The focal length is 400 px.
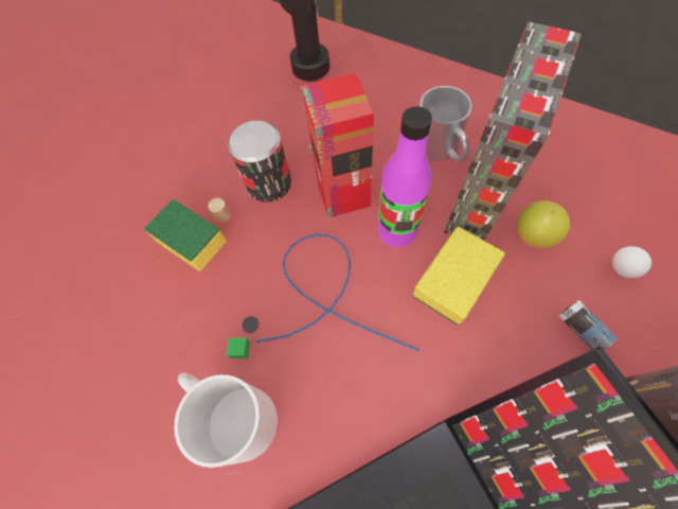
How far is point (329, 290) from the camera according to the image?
56.7 cm

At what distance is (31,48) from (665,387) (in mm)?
1206

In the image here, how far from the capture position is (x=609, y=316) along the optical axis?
53.1 centimetres

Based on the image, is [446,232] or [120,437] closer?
[120,437]

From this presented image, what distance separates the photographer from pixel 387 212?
0.521 meters

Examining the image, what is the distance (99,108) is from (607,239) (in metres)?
0.900

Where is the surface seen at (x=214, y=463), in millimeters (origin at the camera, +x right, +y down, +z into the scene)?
(-123, 206, 390)

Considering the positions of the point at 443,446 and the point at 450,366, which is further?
the point at 450,366

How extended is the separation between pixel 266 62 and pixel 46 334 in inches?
23.74

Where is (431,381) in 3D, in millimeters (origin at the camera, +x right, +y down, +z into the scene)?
(119, 163, 507)

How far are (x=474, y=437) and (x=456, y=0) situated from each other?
6.969 ft

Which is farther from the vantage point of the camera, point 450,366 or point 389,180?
point 450,366

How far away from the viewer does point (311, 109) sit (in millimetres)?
452

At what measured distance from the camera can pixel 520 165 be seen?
41.9cm

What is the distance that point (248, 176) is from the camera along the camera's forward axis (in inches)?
22.61

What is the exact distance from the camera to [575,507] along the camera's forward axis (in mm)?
352

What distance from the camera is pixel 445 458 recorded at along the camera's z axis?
1.505ft
